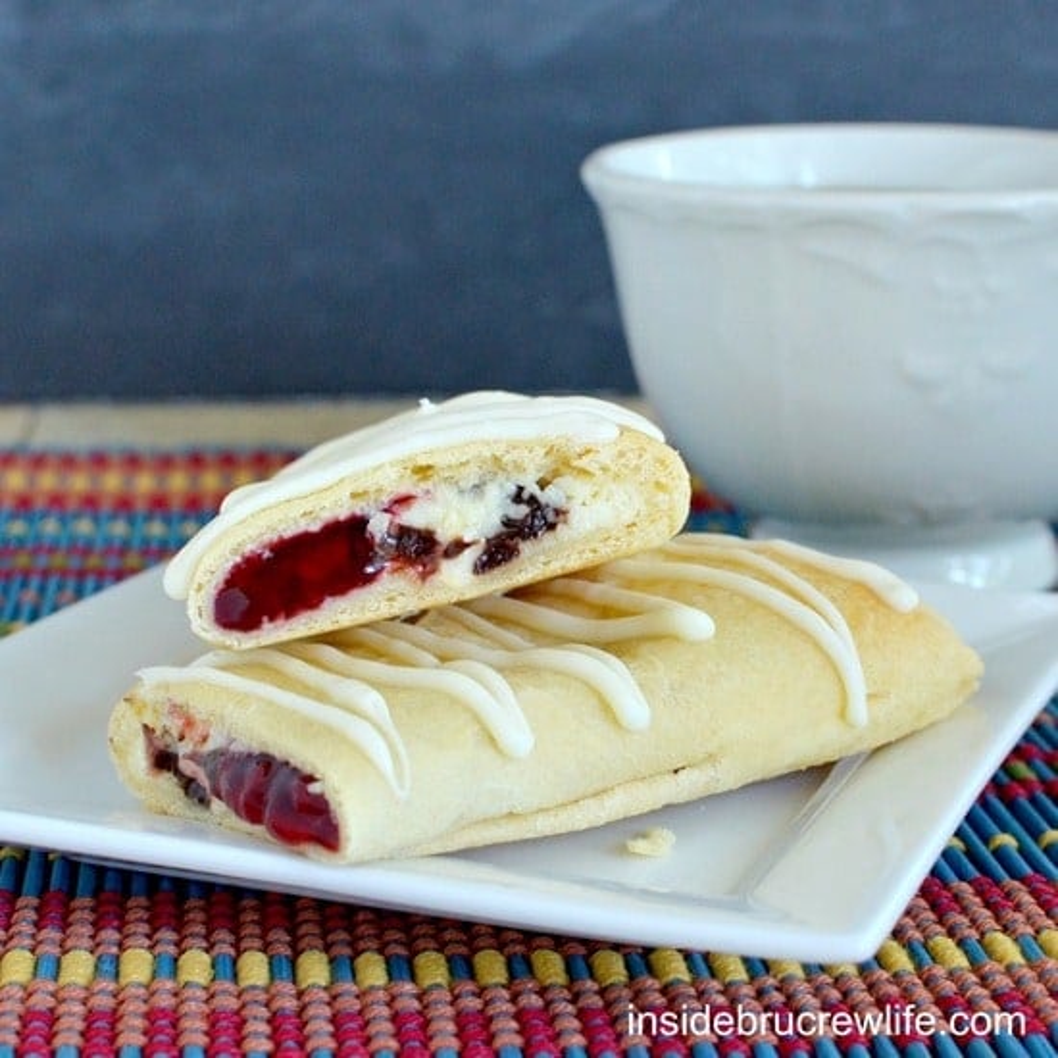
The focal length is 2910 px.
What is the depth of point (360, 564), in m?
0.41
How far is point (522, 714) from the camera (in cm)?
38.4
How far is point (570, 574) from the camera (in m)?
0.43
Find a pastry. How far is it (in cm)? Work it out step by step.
Position in the image: (549, 705)
Edges: (118, 766), (957, 635)
Span in pixels = √((957 − 118)² + (766 − 635)²) = 849 px
Physical span ≈ 11.5 cm
Distance = focal length × physical span ÷ span in pixels = 2910 × 11.5 ÷ 849 = 39.4 cm
